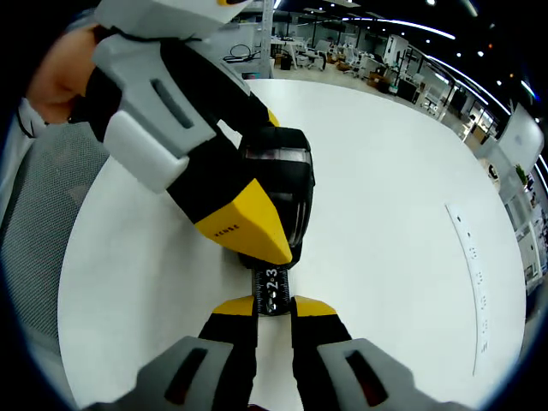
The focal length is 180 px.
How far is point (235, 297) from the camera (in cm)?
12.2
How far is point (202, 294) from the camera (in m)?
0.120
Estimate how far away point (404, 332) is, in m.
0.104
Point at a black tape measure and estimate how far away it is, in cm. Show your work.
Pixel: (272, 297)
Edges: (255, 292), (288, 288)
Size in the image = √((288 - 255)² + (292 - 288)²) = 33 px
True size ≈ 2.2 cm
Depth = focal length × true size / size in the image = 180 × 2.2 / 33 = 12.0 cm
